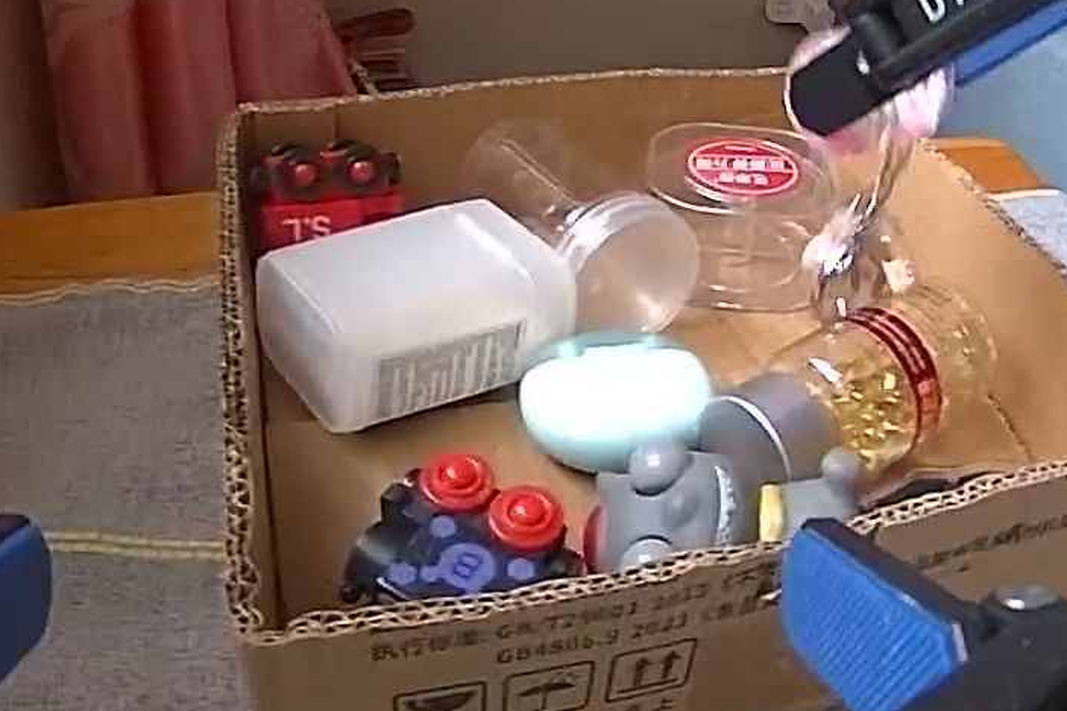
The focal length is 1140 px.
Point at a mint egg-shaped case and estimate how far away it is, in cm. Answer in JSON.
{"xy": [613, 403], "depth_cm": 32.2}
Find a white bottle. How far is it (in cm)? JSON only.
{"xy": [416, 312], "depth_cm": 32.7}
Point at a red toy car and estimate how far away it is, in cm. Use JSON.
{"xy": [333, 198], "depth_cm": 40.2}
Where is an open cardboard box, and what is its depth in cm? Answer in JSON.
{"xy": [735, 699], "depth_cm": 25.3}
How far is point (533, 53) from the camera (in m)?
1.500
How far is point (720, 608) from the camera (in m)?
0.230
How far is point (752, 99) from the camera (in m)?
0.449
